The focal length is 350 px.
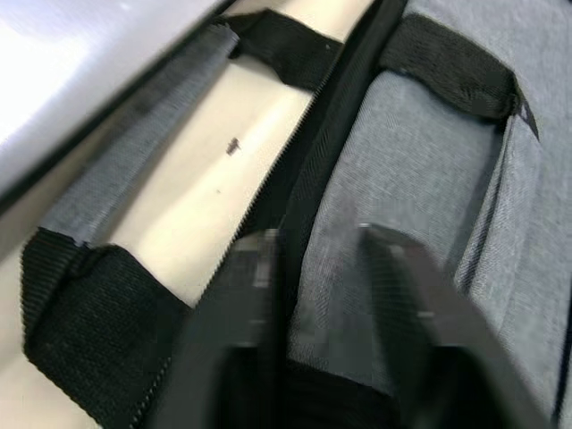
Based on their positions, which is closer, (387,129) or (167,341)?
(167,341)

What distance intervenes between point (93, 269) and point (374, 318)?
0.07 metres

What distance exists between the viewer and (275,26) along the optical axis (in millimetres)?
148

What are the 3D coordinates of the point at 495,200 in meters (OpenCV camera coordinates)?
(0.067, -0.003, 0.110)

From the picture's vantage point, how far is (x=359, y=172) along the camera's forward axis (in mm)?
108

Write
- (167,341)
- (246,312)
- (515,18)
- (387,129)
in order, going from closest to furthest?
(246,312)
(167,341)
(387,129)
(515,18)

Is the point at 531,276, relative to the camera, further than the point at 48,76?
Yes

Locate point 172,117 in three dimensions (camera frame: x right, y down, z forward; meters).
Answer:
(-0.037, -0.031, 0.115)

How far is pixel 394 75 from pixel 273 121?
0.05 meters

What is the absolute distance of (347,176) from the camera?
0.11m

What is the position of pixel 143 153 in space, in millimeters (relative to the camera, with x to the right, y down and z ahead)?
(-43, -18, 107)

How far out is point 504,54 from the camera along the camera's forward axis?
142mm

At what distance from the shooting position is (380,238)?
0.09 m

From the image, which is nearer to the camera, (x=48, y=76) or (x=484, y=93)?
(x=48, y=76)

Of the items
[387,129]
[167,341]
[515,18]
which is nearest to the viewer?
[167,341]

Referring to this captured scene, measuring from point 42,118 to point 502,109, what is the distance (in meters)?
0.14

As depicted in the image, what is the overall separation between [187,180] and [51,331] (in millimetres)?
57

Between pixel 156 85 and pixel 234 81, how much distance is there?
0.107 ft

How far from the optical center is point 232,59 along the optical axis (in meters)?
0.14

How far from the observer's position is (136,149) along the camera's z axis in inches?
4.19

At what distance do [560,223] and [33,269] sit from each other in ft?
0.52

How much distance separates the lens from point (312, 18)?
16.8cm

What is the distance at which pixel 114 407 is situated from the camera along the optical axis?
0.264 feet
